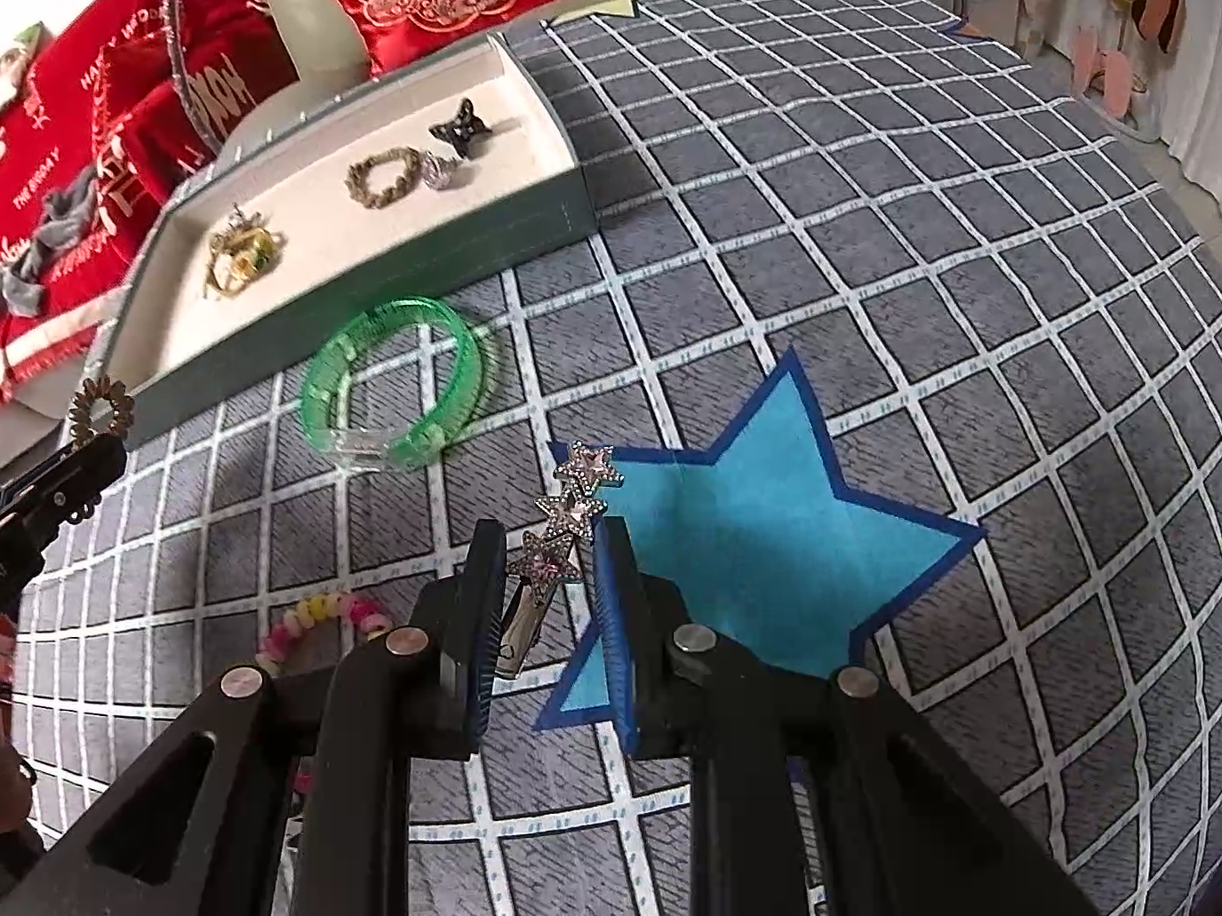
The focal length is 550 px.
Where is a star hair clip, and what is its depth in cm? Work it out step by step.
Location: (547, 561)
Edges: (521, 546), (581, 573)
Size in the image = sqrt((581 - 521)^2 + (573 - 546)^2) = 66 px
Real size: about 1.6 cm
Distance = focal length * real size / size in the image = 550 * 1.6 / 66 = 13.3 cm
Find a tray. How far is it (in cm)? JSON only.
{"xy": [409, 240], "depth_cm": 19.8}
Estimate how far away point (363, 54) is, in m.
0.85
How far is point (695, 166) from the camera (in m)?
0.23
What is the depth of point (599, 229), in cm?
22.3
